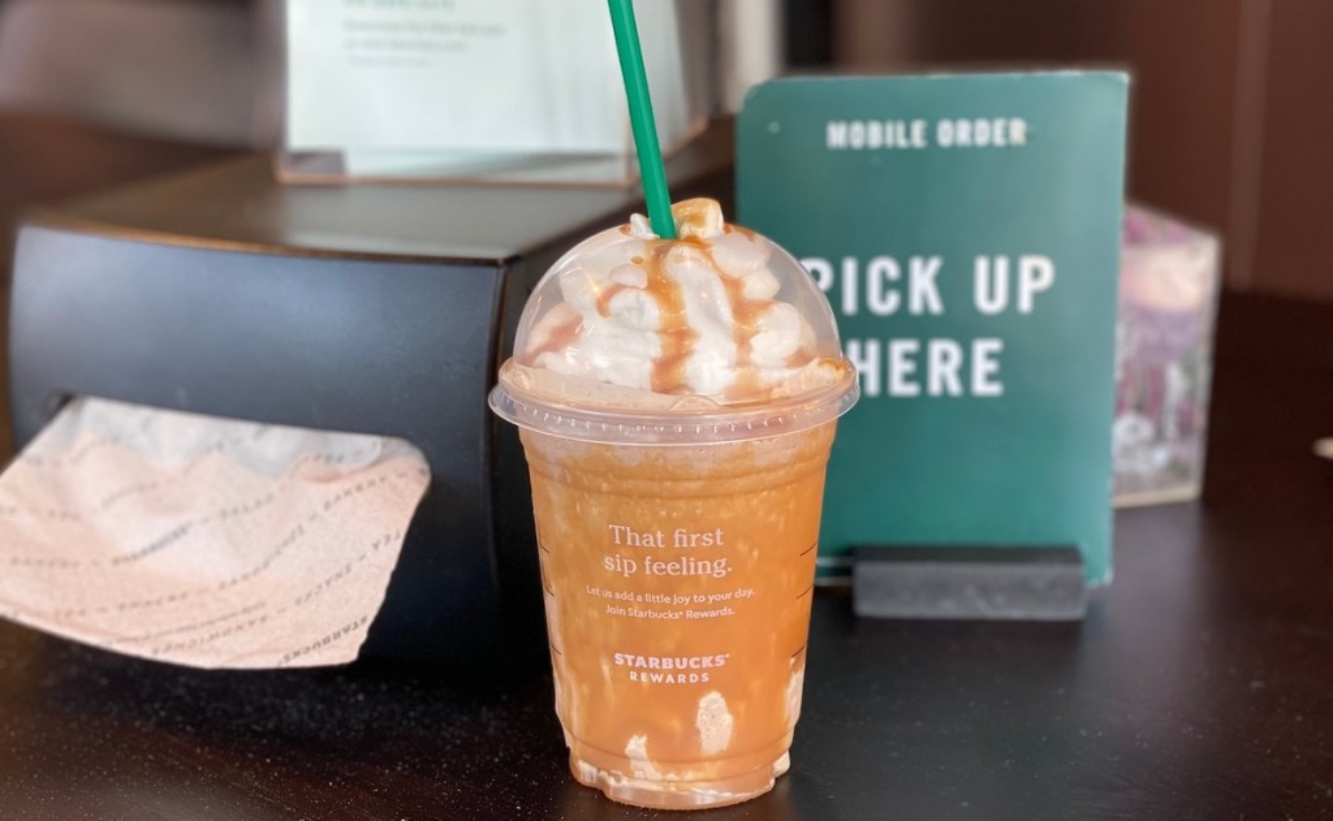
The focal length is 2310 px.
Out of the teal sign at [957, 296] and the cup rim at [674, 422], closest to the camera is the cup rim.
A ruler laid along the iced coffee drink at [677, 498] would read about 6.6 inches.
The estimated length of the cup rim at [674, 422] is 3.8 inches.
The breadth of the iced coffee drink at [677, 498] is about 3.2 inches.
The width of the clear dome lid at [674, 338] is 3.5 inches.
